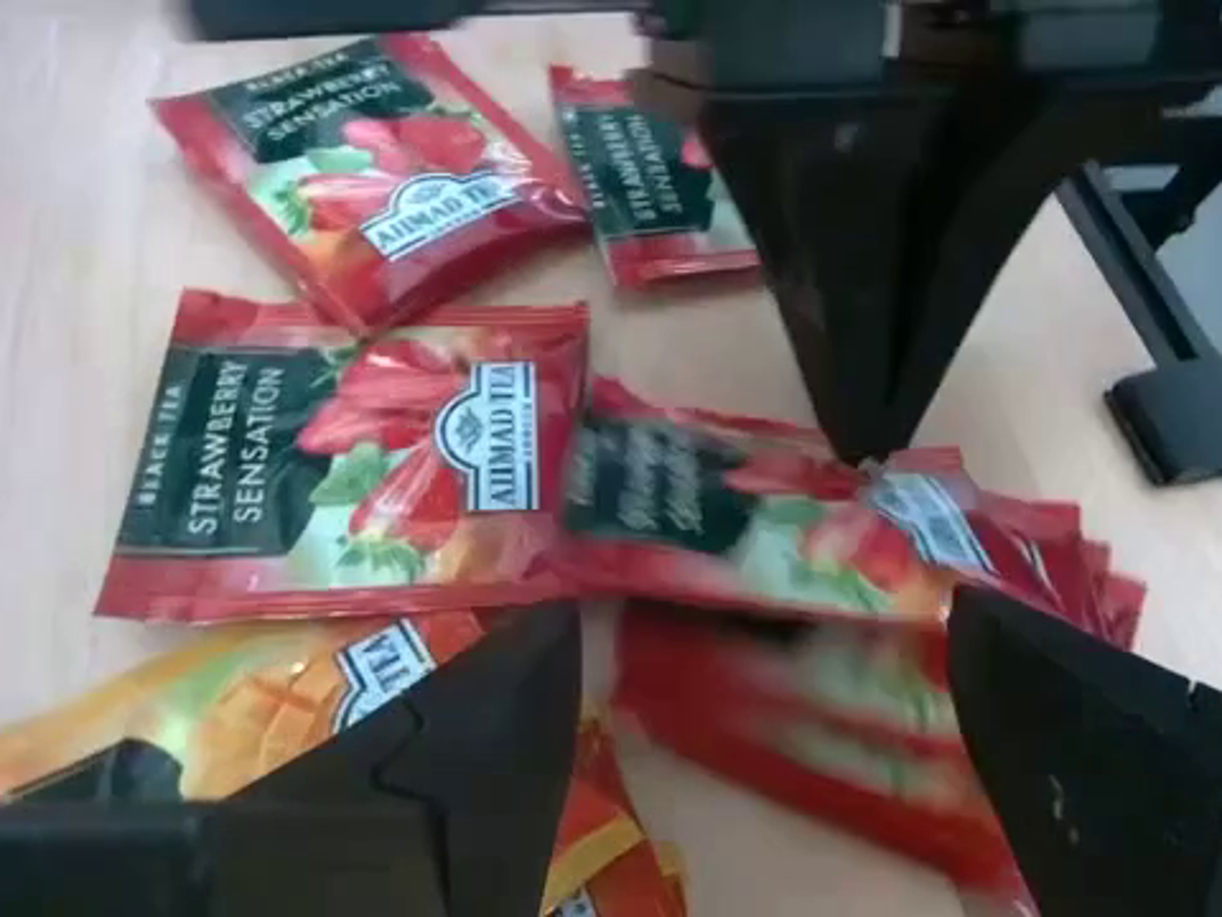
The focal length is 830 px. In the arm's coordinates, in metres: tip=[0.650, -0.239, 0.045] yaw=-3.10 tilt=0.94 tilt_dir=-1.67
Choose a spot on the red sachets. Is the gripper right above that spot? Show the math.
Red sachets: at (828, 520)
Where the gripper would land: (715, 677)
Offset right in the image ~ 0.015 m
Offset up in the image ~ 0.020 m
Image right, in the arm's axes = (cos(yaw), sin(yaw)) = (cos(-3.10), sin(-3.10)) = (-0.999, -0.042)
Image up, in the arm's axes = (-sin(yaw), cos(yaw)) = (0.042, -0.999)
Move = offset right * image right + offset up * image up = 0.015 * (-0.999, -0.042) + 0.020 * (0.042, -0.999) = (-0.014, -0.021) m
Target = tip + move = (0.650, -0.239) + (-0.014, -0.021) = (0.636, -0.260) m
Distance to move = sqrt((-0.014)**2 + (-0.021)**2) = 0.025 m
Lined up (within 0.02 m)? 0.025 >= 0.02, so no
